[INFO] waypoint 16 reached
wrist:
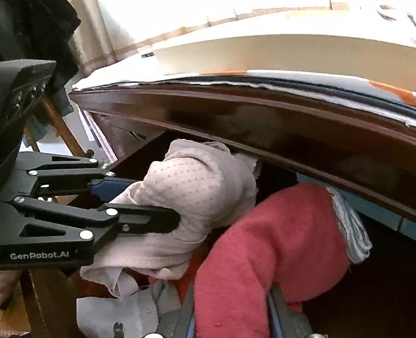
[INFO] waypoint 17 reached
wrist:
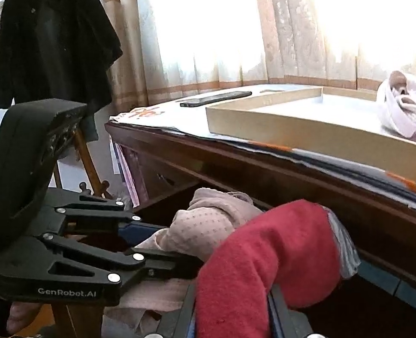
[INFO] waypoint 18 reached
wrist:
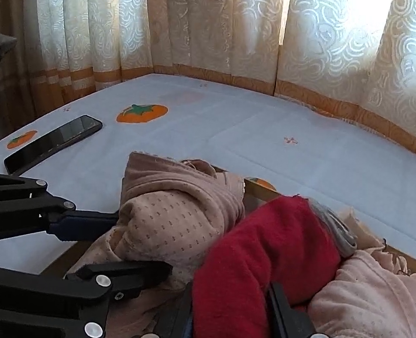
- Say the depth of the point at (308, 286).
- It's 4.5 inches away.
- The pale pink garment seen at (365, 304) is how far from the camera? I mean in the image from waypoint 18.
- The pale pink garment seen at (365, 304) sits about 3.5 inches away.
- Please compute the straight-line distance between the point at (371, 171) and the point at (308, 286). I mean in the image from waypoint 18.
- I get 8.7 inches.
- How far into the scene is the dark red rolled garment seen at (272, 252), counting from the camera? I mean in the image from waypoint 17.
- 4.3 inches.
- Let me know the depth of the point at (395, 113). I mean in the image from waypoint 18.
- It's about 12.9 inches away.
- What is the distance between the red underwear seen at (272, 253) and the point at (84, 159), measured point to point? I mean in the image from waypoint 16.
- About 6.9 inches apart.
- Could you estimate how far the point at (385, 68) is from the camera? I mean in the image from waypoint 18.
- About 11.9 inches.
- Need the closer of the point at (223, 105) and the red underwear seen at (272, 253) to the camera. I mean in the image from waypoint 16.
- It's the red underwear seen at (272, 253).
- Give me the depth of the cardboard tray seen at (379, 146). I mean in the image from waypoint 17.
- I'd say 5.5 inches.
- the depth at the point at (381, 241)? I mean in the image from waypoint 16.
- That's 7.7 inches.
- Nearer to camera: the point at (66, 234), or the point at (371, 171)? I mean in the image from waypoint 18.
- It's the point at (66, 234).
